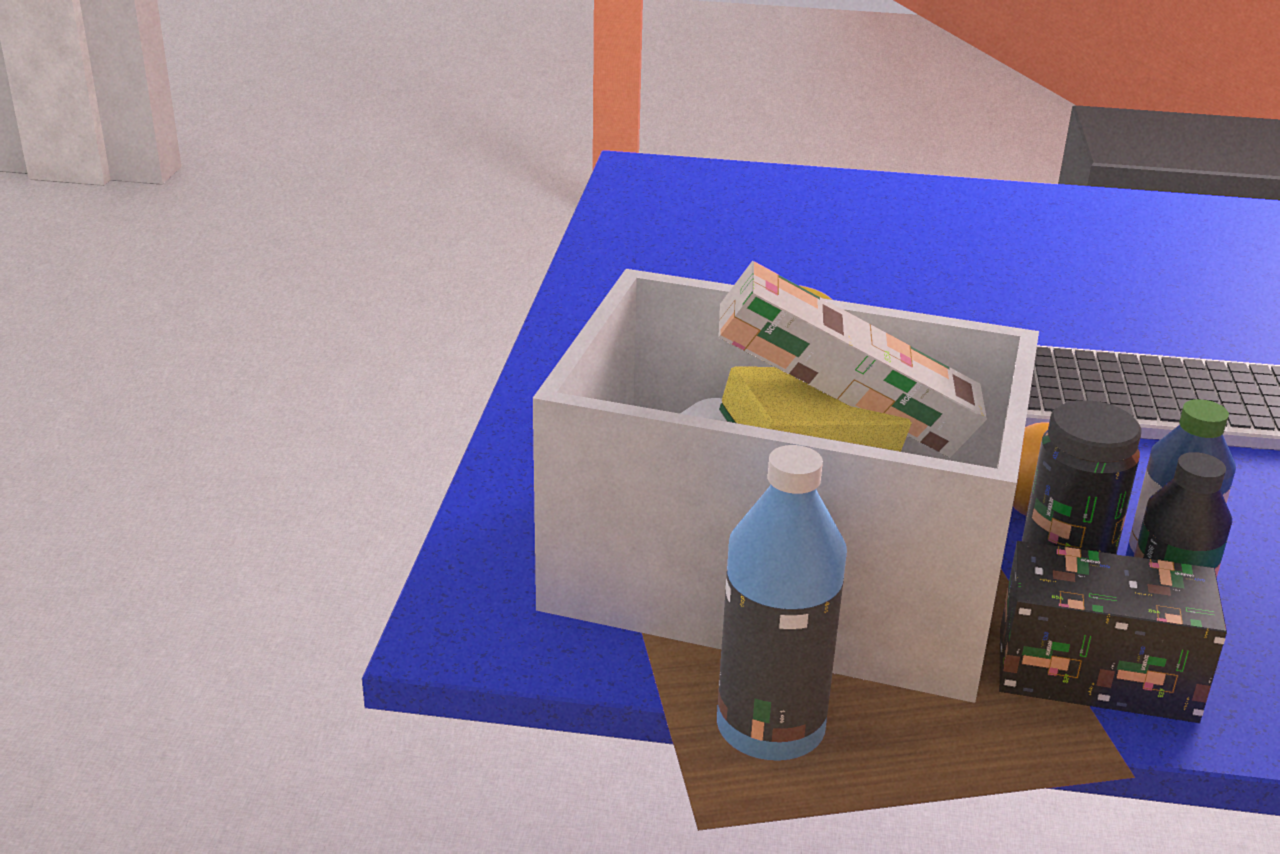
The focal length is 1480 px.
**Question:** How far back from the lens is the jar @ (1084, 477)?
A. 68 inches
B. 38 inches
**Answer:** B

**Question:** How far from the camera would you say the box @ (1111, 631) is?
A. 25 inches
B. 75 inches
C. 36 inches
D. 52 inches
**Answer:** C

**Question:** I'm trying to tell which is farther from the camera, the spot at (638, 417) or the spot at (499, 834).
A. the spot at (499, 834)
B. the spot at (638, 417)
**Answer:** A

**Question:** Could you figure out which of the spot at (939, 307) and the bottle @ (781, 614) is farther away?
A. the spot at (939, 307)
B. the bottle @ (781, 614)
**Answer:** A

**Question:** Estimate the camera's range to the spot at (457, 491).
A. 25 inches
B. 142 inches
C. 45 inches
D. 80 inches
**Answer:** C

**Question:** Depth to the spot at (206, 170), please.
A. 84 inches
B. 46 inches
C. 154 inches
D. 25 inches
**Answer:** C

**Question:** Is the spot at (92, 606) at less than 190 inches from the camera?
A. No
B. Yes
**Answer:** B

